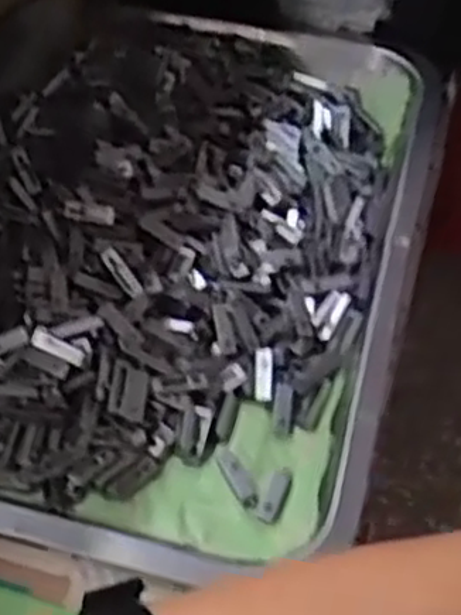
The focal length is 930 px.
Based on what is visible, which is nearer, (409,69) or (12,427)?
(12,427)

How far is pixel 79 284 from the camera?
0.419 m

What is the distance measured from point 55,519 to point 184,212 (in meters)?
0.165

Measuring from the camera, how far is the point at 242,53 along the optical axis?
553mm

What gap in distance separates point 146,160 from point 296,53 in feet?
0.528

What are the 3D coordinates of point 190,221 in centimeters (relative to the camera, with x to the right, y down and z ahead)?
(-2.0, -4.1, 44.7)

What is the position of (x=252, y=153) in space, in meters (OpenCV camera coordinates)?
(0.011, -0.079, 0.490)

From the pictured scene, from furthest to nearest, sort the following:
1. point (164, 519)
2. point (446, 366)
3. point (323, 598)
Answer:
point (446, 366) → point (164, 519) → point (323, 598)

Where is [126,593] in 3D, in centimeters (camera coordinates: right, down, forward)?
(-3.5, 9.8, 30.9)

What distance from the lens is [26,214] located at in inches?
18.06

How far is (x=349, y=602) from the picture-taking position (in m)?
0.298

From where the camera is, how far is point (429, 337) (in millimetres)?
1296

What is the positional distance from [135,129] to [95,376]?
14.3 centimetres

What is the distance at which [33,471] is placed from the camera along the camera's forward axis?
384 mm

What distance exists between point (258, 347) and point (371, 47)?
0.222 meters

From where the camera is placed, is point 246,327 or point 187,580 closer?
point 187,580

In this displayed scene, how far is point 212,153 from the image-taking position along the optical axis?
474mm

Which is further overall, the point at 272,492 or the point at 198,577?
the point at 272,492

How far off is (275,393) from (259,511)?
5.7 cm

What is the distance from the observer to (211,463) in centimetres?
39.6

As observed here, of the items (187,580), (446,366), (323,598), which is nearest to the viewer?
(323,598)

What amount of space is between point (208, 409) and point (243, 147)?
6.11 inches

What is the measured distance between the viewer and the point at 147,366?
1.316ft
